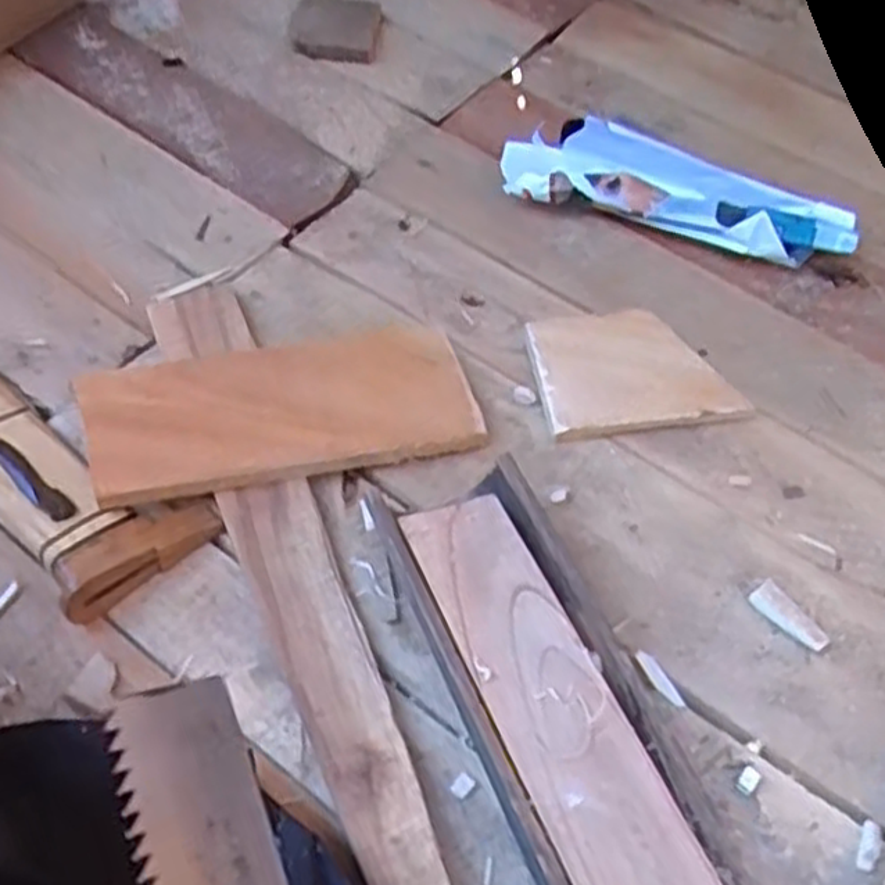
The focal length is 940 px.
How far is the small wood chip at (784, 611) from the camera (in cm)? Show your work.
Edge pixels: (756, 587), (821, 651)
Physical span ≈ 5.4 cm
Apparent span = √((821 - 756)² + (651 - 587)²) = 91 px
Distance = focal length × physical span / apparent span = 940 × 5.4 / 91 = 55.8 cm
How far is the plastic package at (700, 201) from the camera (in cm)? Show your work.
Edge pixels: (503, 146), (858, 237)
Physical span ≈ 28.6 cm
Apparent span = √((858 - 503)² + (237 - 146)²) = 366 px
Distance = focal length × physical span / apparent span = 940 × 28.6 / 366 = 73.5 cm
